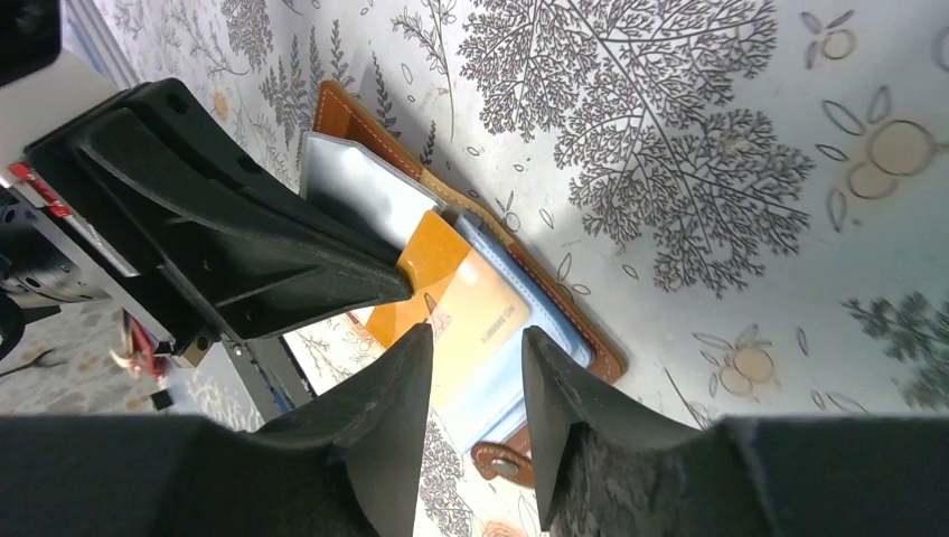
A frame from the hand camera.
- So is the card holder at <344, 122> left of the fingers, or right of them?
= left
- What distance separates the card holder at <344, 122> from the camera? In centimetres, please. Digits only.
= 19
